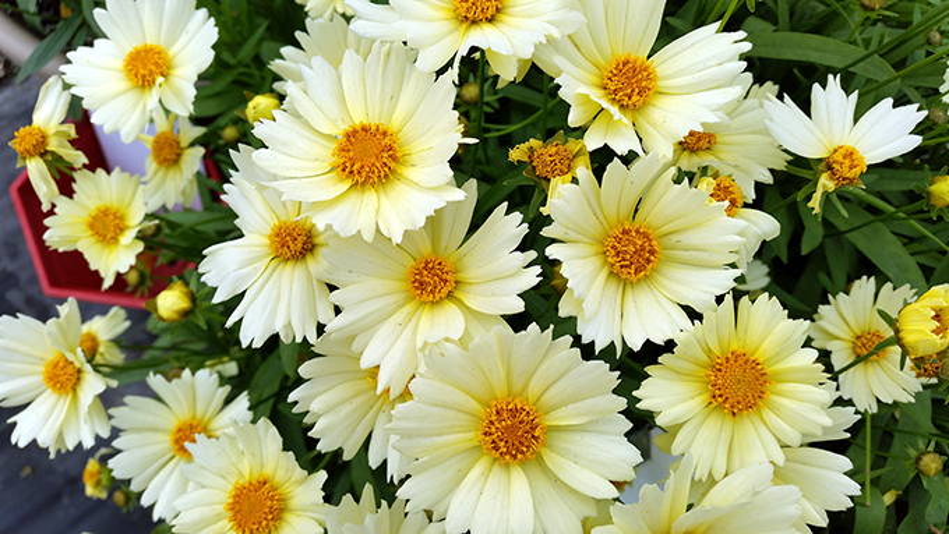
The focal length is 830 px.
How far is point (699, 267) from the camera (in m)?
0.20
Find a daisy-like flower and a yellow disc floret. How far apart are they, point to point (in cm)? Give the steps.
Daisy-like flower: pixel (427, 286), depth ≈ 20.3 cm
Yellow disc floret: pixel (737, 382), depth ≈ 21.0 cm
Offset in the image plane ≈ 8.2 cm
Depth offset = 21.0 - 20.3 = 0.7 cm
Distance = √(offset in the image plane² + depth offset²) = √(8.2² + 0.7²) = 8.2 cm
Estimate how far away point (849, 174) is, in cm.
21.8
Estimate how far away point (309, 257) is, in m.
0.22
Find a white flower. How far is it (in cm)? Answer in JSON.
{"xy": [639, 253], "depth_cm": 20.4}
